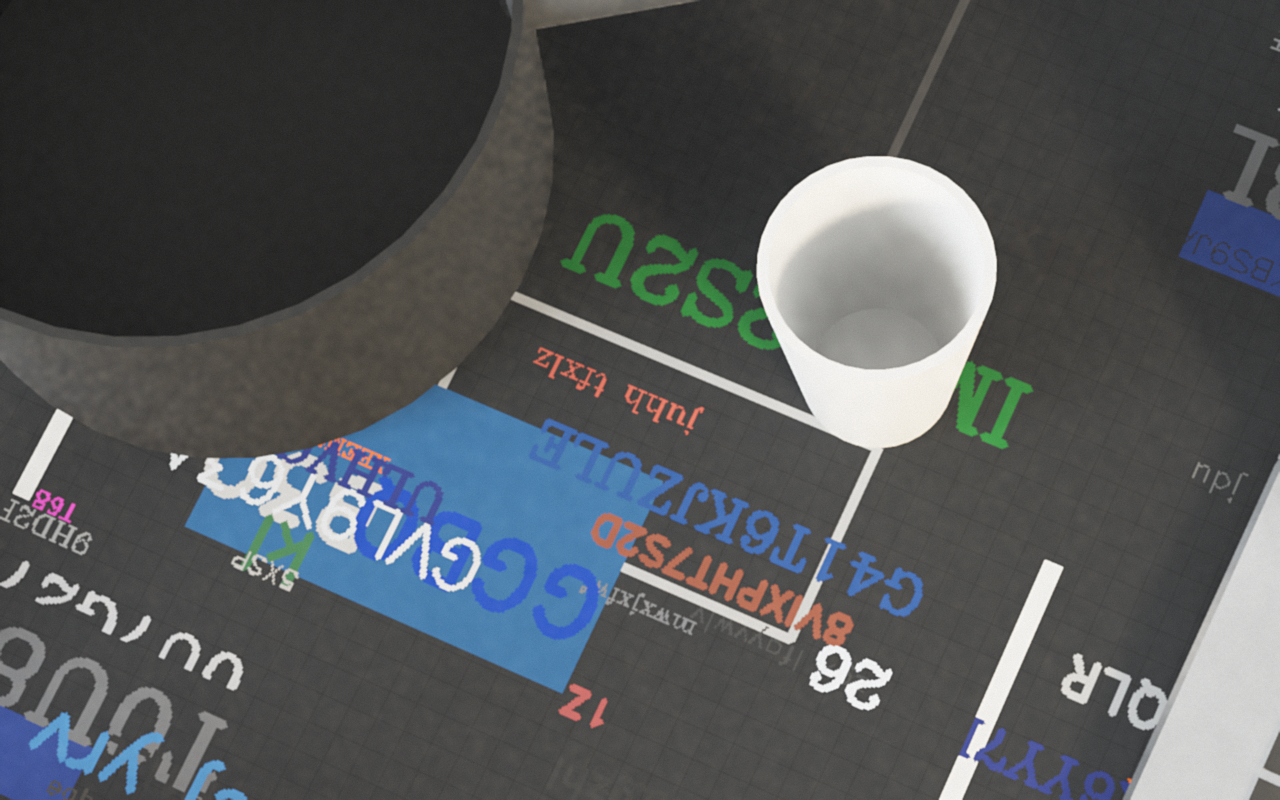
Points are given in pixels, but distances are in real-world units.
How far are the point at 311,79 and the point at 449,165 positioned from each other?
0.05m

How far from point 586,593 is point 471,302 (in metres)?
0.09

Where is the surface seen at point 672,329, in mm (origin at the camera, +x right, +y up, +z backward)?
(10, 21, -996)

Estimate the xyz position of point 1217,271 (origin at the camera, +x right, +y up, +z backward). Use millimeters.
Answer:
(174, 39, -989)

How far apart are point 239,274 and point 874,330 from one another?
0.20 metres

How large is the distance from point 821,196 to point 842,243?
0.04 meters

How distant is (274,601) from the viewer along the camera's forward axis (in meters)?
0.98

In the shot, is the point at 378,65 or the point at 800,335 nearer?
the point at 800,335

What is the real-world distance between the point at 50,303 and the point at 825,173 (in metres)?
0.26

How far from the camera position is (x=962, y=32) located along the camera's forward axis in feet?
3.34

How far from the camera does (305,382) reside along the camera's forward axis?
936 mm

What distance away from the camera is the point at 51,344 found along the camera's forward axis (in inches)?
35.28

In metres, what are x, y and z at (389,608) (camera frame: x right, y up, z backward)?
(-0.074, -0.062, -0.976)

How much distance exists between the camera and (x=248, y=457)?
992 mm

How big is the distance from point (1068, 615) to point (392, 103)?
0.26 meters

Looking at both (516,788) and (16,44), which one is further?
(16,44)

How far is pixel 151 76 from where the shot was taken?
1030 millimetres

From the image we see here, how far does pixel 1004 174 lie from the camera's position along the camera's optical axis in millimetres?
1003

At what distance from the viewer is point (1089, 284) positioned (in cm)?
99.1

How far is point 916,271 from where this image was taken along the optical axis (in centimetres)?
95.8

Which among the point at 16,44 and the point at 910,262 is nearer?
the point at 910,262
